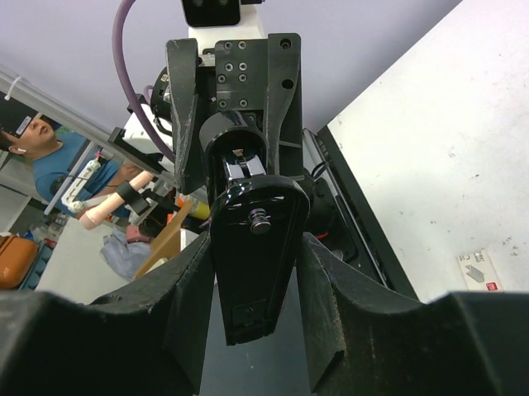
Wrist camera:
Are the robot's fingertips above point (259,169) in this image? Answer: No.
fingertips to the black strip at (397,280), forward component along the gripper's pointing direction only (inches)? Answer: The black strip at (397,280): 4.4 inches.
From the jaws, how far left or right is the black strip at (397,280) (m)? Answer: Something like 0.184 meters to the right.
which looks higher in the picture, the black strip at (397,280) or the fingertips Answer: The fingertips are higher in the picture.
